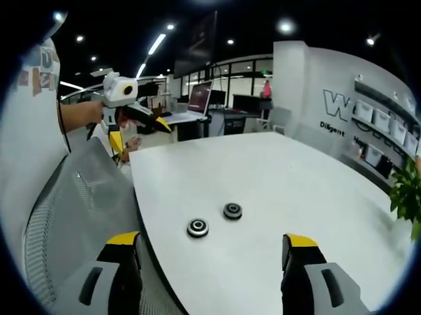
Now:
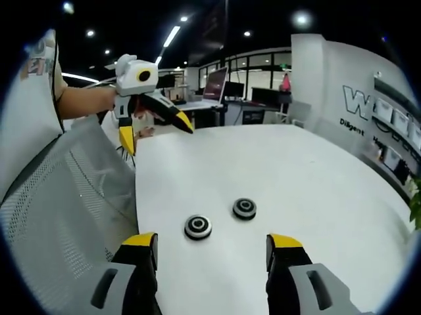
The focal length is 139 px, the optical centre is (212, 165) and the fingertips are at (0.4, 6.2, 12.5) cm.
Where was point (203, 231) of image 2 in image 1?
[202, 230]
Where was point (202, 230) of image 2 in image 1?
[202, 230]
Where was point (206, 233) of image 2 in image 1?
[205, 232]
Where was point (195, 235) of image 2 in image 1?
[196, 234]
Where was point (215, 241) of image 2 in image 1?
[212, 238]
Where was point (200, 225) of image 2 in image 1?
[199, 226]
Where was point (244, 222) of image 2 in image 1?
[233, 221]
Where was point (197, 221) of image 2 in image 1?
[197, 223]
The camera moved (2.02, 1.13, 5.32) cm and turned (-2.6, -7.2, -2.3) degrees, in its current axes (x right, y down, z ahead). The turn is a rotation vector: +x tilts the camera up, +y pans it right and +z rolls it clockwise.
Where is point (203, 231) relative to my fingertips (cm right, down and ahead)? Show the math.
In image 1: (202, 230)
Lens distortion: small
With the camera's turn undone = (202, 230) rotated by (2.6, 7.2, 2.3) degrees = (217, 222)
Shift in x = 217 - 203 = 14 px
Pixels from centre = 217 - 212 = 5 px
Depth = (focal length · move right - pixels from centre · move ahead) / shift = (139 · 2.02 - 5 · 5.32) / 14 = (280.78 - 26.6) / 14 = 254.18 / 14 = 18.2 cm
Right of the camera ≈ -1.3 cm
Down from the camera ≈ 9.4 cm
Offset = (right, down, depth) - fingertips = (-1.3, 9.4, 18.2) - (0.4, 6.2, 12.5) = (-1.7, 3.2, 5.7) cm
Between the fingers? no
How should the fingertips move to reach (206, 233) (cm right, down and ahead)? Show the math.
In image 1: (205, 232)
Lens distortion: too large to triangulate
Depth by eye ≈ 19.0 cm
Right of the camera ≈ -0.8 cm
Down from the camera ≈ 10.2 cm
Offset = (right, down, depth) - fingertips = (-0.8, 10.2, 19.0) - (0.4, 6.2, 12.5) = (-1.2, 4.0, 6.5) cm
Between the fingers? no
